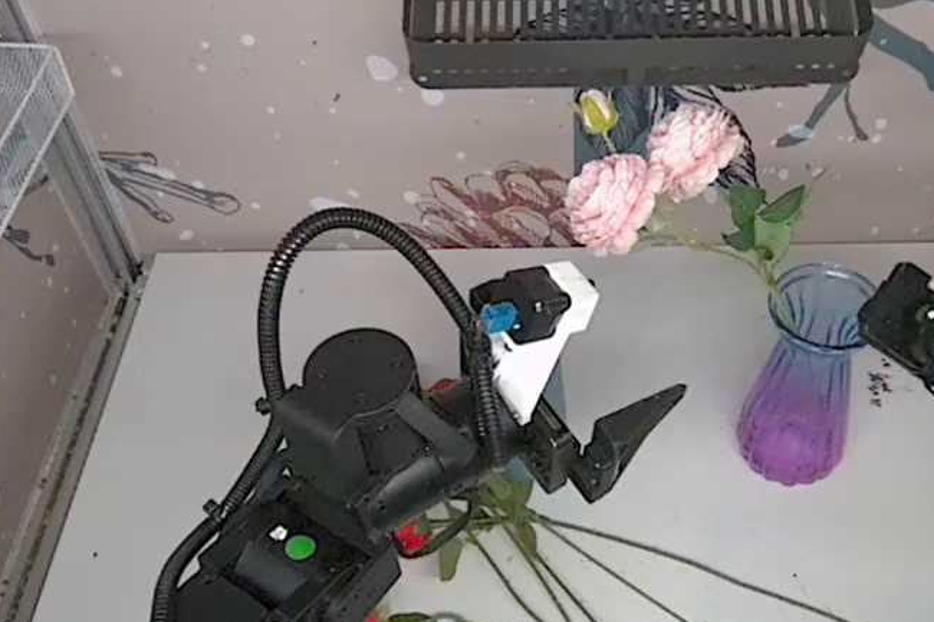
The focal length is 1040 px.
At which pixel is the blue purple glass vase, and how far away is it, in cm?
(793, 420), 109.5 cm
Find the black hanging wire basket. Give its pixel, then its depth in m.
(549, 17), 1.097 m
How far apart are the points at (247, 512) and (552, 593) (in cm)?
44.9
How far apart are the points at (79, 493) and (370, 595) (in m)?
0.62
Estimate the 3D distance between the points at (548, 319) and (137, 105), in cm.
79.8
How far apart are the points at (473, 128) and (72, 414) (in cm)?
55.3
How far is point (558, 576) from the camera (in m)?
0.96
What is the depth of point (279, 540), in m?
0.54
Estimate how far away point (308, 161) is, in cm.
119.7
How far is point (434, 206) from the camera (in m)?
1.25
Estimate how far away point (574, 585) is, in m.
0.97
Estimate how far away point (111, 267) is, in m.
1.27
